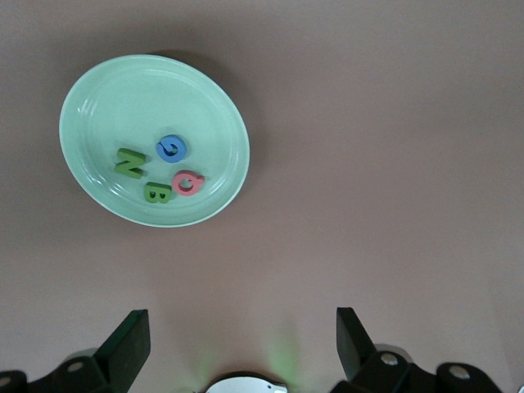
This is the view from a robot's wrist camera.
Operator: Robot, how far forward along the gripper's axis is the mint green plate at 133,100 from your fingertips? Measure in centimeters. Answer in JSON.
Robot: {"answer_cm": 18.6}
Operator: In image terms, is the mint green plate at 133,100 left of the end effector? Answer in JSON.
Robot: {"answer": true}
